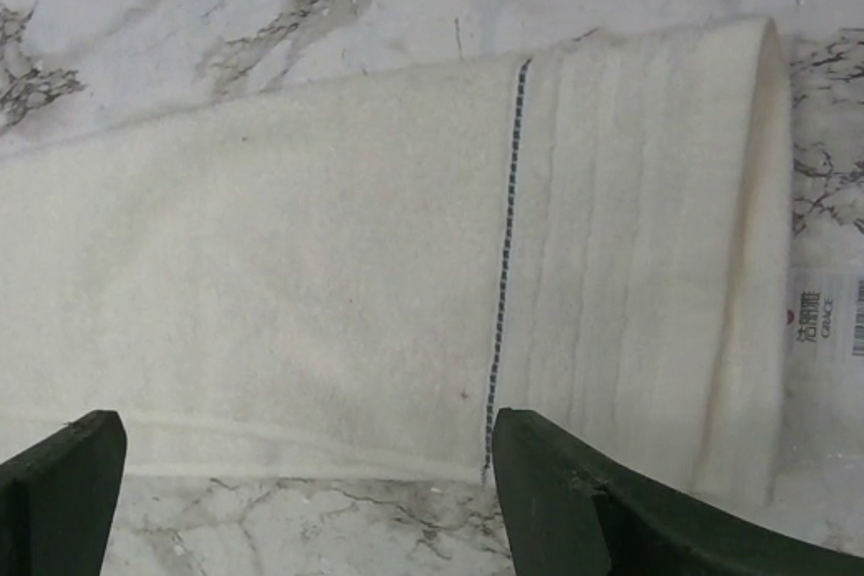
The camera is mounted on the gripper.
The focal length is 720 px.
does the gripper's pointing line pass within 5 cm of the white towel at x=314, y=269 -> No
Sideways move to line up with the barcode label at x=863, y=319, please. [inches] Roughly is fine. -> Measured left/right from the fingertips, the barcode label at x=863, y=319 sits 6 in right.
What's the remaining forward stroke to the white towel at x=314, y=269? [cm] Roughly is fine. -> In the pointing direction, the distance still to close between the jaws and the white towel at x=314, y=269 is 12 cm.
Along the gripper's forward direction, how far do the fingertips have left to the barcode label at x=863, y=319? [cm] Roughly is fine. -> The fingertips would draw level with the barcode label at x=863, y=319 after a forward move of 5 cm.
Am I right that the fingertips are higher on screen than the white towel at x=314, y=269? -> No.
